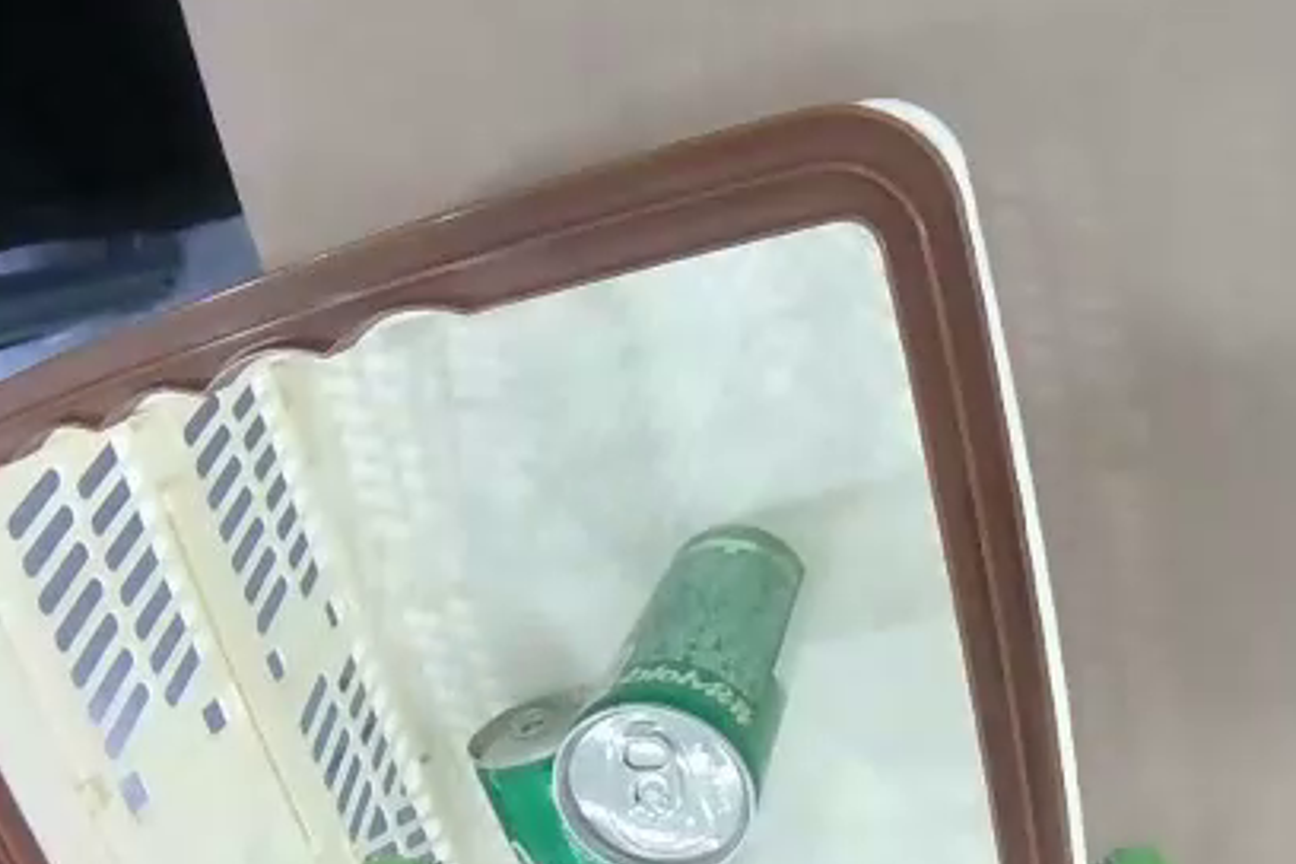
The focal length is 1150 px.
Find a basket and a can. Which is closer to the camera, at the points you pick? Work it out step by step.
Basket: pixel (208, 579), depth: about 34.6 cm
Can: pixel (665, 754), depth: about 27.9 cm
Compare the depths: 27.9 < 34.6
Closer to the camera: can
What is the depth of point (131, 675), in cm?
30.6
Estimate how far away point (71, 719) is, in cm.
27.8
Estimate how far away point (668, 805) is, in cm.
28.3
